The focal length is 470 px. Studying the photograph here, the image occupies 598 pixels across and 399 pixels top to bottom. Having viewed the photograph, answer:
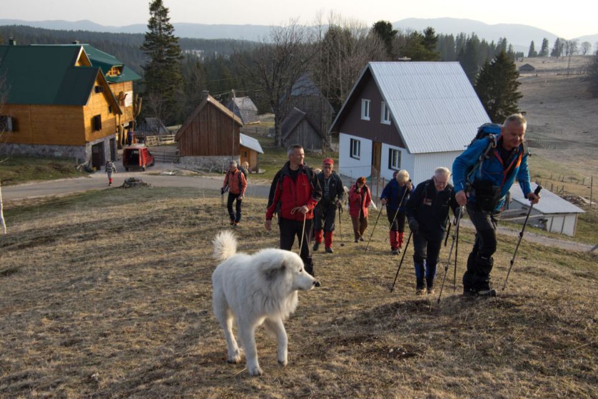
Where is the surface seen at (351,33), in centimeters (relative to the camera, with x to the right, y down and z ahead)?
(671, -2116, 6006)

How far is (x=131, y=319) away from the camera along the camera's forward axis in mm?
7492

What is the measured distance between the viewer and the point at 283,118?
55.3 meters

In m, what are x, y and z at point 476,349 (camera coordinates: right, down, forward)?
(1.96, 1.65, 5.19)

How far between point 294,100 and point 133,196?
39968 mm

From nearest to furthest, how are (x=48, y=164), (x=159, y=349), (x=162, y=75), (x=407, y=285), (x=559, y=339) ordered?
(x=559, y=339), (x=159, y=349), (x=407, y=285), (x=48, y=164), (x=162, y=75)

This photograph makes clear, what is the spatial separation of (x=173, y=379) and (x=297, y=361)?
4.58 ft

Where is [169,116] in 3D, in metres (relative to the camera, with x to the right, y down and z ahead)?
(-18.50, -11.76, 67.12)

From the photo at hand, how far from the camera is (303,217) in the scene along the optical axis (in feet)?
25.6

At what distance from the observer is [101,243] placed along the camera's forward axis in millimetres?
13422

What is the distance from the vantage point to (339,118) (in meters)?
36.4

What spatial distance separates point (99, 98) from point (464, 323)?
40078 millimetres

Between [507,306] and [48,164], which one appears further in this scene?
[48,164]

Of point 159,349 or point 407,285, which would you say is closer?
point 159,349

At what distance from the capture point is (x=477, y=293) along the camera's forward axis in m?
6.50

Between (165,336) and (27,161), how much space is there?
34.5 meters

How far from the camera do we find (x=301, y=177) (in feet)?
25.5

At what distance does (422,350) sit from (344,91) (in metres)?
50.7

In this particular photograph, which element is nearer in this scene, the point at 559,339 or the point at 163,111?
the point at 559,339

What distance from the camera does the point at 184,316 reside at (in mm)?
7367

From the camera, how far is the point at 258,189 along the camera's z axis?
29.3 meters

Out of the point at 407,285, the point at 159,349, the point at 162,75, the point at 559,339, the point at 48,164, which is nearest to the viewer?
the point at 559,339

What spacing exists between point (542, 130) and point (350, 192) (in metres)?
65.4
